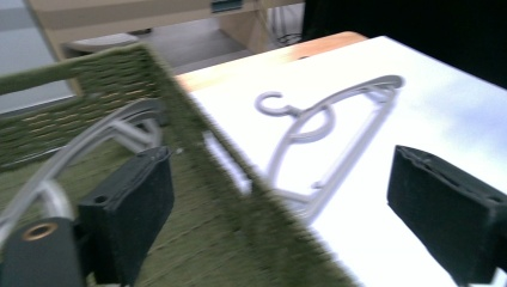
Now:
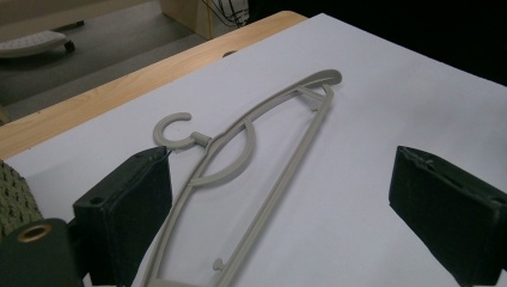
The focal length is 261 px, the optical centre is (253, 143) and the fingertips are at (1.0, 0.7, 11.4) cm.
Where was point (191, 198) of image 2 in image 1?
[290, 146]
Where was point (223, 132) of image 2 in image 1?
[310, 107]
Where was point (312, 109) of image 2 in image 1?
[380, 101]
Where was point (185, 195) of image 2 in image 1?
[286, 143]
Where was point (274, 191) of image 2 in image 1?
[353, 150]
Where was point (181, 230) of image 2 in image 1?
[282, 163]
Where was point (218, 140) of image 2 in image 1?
[306, 112]
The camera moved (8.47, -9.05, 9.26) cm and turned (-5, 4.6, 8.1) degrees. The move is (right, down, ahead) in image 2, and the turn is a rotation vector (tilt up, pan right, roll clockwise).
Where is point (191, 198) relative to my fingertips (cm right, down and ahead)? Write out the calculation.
Same point in image 1: (290, 146)
Lens distortion: small
Without the rotation = (290, 146) rotated by (5, -4.6, -8.1) degrees = (267, 120)
Parallax in y = 120 - 198 = -78 px
Pixels from centre = 120 - 143 = -23 px
Depth = (focal length * move down - pixels from centre * move ahead) / parallax = (261 * (-9.05) - (-23) * 9.26) / (-78) = (-2362.05 - (-212.98)) / (-78) = -2149.07 / (-78) = 27.6 cm
Right of the camera = (x - centre x) * depth / focal length = (191 - 253) * 27.6 / 261 = -6.6 cm
Down from the camera = (y - centre y) * depth / focal length = (198 - 143) * 27.6 / 261 = 5.8 cm
From the fingertips = (right, down, depth) - fingertips = (-6.6, 5.8, 27.6) - (1.0, 0.7, 11.4) = (-7.6, 5.1, 16.2) cm
Between the fingers? no
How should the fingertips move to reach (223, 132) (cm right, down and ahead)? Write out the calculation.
Same point in image 1: (310, 107)
Lens distortion: small
Without the rotation = (310, 107) rotated by (5, -4.6, -8.1) degrees = (282, 78)
Parallax in x = 282 - 223 = 59 px
Pixels from centre = 282 - 253 = 29 px
Depth = (focal length * move right - pixels from centre * move ahead) / parallax = (261 * 8.47 - 29 * 9.26) / 59 = (2210.67 - 268.54) / 59 = 1942.13 / 59 = 32.9 cm
Right of the camera = (x - centre x) * depth / focal length = (223 - 253) * 32.9 / 261 = -3.8 cm
Down from the camera = (y - centre y) * depth / focal length = (132 - 143) * 32.9 / 261 = -1.4 cm
From the fingertips = (right, down, depth) - fingertips = (-3.8, -1.4, 32.9) - (1.0, 0.7, 11.4) = (-4.8, -2.1, 21.5) cm
Between the fingers? no
